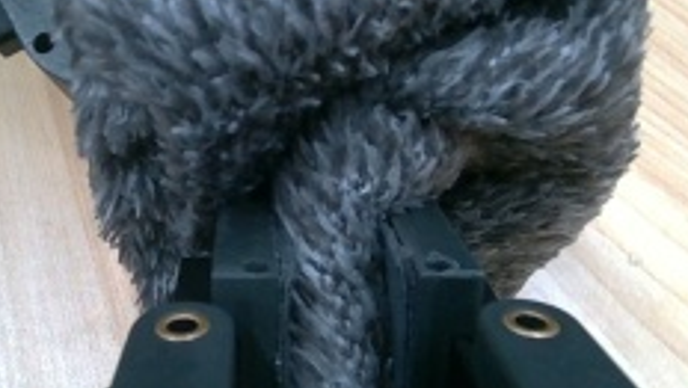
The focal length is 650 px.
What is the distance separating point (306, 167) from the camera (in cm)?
8.7

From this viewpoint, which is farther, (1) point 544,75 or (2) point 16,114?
(2) point 16,114

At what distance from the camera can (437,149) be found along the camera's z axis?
90mm

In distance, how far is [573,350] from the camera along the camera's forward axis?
6.9cm

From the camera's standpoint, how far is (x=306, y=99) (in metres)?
0.083

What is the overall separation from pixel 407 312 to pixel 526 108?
3.2 centimetres

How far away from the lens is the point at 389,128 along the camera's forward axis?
86 millimetres

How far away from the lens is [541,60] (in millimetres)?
87

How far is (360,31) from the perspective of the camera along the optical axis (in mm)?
79

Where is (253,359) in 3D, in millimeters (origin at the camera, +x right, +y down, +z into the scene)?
(-11, 20, 76)

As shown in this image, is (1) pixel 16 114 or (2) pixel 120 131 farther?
(1) pixel 16 114

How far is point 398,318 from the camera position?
81mm

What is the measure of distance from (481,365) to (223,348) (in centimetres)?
2.7

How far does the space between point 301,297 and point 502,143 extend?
0.037 m

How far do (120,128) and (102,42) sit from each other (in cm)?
1.2

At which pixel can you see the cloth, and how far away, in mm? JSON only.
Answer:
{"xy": [351, 42], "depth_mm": 80}

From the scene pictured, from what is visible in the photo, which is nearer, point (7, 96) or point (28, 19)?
point (28, 19)

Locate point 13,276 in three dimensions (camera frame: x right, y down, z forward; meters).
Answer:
(-0.101, 0.026, 0.187)
